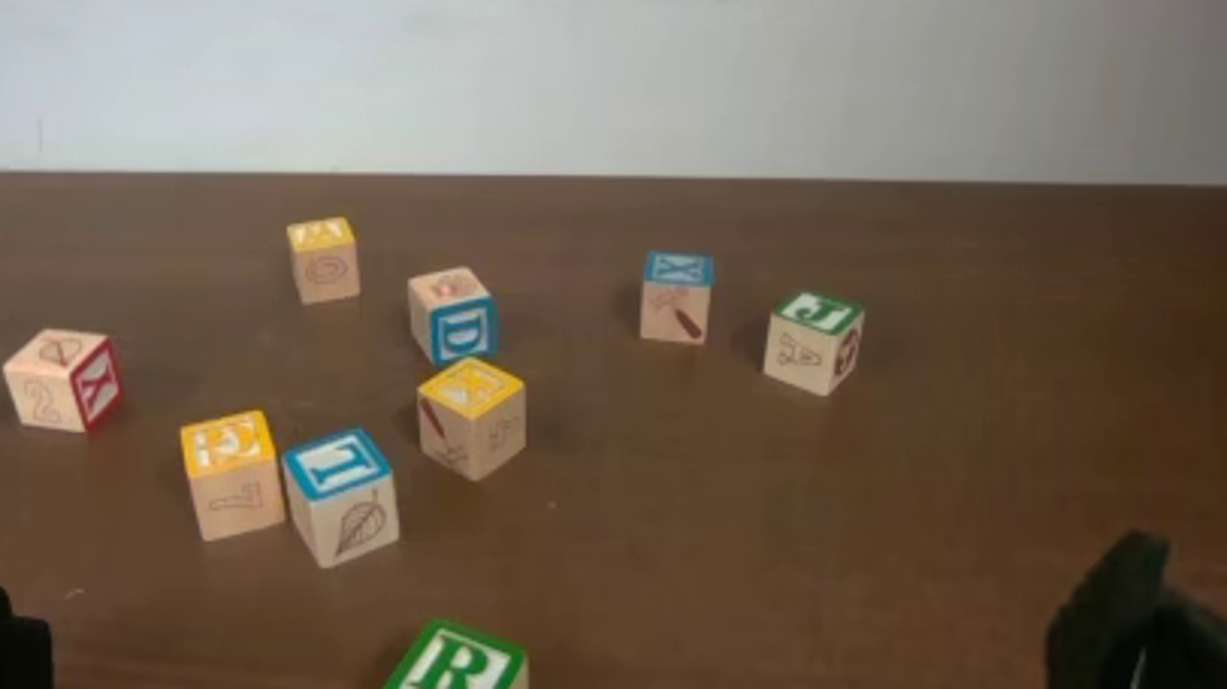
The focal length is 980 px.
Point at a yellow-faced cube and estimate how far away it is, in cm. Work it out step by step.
Pixel: (225, 442)
Endpoints: (220, 421), (246, 530)
Span in the image = √((246 - 220)² + (530 - 421)²) = 112 px
Physical span ≈ 4.0 cm
Distance = focal length · physical span / span in the image = 980 · 4.0 / 112 = 35.0 cm
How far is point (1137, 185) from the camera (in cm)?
60.4
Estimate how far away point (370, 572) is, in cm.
33.3
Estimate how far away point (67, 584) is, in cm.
33.1
